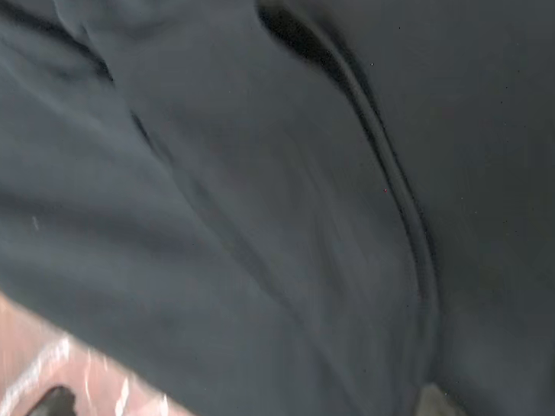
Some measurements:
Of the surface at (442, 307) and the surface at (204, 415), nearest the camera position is the surface at (442, 307).
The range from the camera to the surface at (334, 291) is 194 mm.
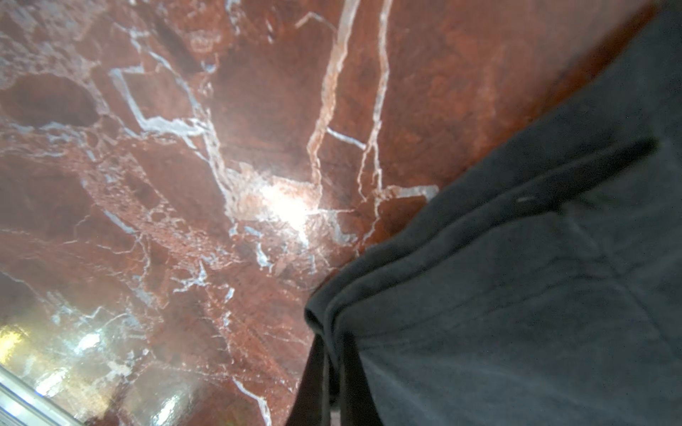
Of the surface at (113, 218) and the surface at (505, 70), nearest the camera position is the surface at (505, 70).
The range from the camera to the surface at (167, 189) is 87 mm.
